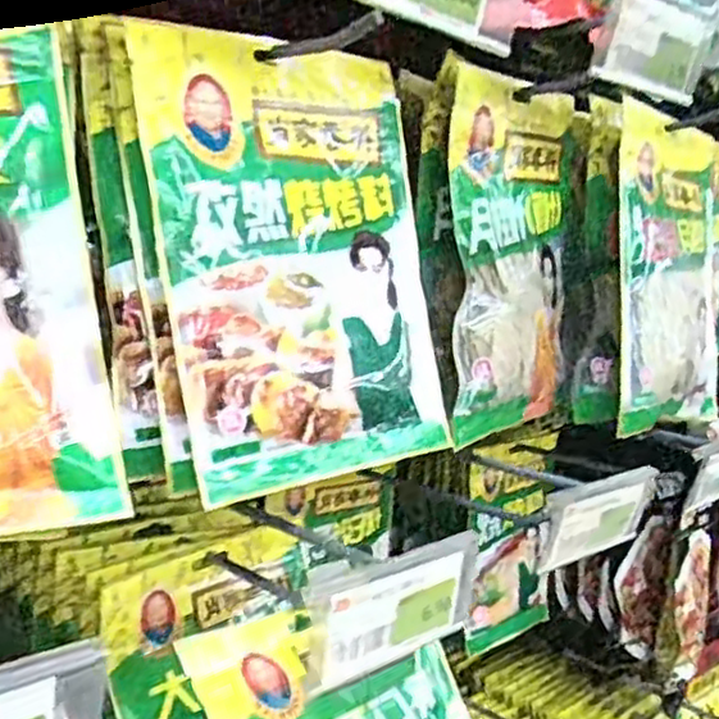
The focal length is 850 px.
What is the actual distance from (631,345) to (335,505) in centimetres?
24.4

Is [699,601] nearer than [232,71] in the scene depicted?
No

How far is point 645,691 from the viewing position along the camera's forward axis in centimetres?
73.1

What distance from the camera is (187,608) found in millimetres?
442

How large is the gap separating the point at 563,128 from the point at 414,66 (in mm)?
136

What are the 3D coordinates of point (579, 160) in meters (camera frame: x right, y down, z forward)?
(0.145, -0.130, 0.561)

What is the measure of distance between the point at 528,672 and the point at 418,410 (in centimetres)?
47.9

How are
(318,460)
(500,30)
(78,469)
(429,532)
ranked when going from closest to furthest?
1. (78,469)
2. (500,30)
3. (318,460)
4. (429,532)

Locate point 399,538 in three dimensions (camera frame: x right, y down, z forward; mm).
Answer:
(33, 150, 703)

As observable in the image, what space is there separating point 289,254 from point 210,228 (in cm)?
3.8

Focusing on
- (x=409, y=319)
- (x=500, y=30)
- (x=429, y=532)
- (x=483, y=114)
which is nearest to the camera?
(x=500, y=30)

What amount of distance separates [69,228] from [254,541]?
0.22 m

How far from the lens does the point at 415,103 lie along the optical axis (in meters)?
0.46

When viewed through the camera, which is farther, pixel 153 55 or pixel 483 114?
pixel 483 114

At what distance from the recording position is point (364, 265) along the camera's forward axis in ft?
1.34

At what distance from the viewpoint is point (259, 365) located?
0.37 metres

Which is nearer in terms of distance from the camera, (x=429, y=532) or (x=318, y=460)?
(x=318, y=460)

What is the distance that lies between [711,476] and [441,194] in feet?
0.95

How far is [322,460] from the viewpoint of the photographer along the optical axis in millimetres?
387

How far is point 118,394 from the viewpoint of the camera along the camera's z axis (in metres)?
0.36

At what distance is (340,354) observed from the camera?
0.39 metres

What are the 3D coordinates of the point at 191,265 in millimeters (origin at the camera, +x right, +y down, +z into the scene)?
(-68, -38, 355)

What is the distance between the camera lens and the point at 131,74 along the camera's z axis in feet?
1.15
